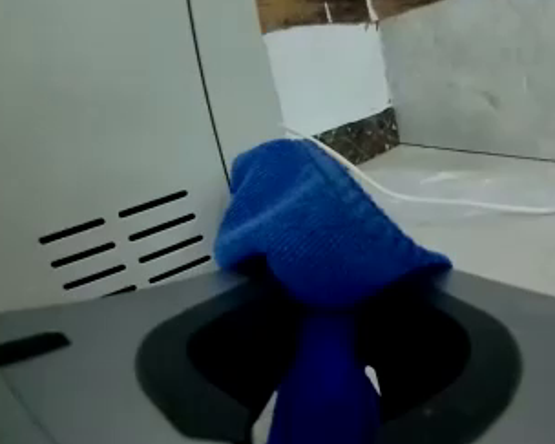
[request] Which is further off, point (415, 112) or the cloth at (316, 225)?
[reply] Point (415, 112)
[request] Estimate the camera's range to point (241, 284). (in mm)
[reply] Roughly 90 millimeters
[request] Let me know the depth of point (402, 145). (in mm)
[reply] Roughly 592 millimeters
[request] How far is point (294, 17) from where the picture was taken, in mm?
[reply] Roughly 502 millimeters
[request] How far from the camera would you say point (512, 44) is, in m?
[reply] Roughly 0.272 meters
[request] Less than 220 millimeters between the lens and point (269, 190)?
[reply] Yes
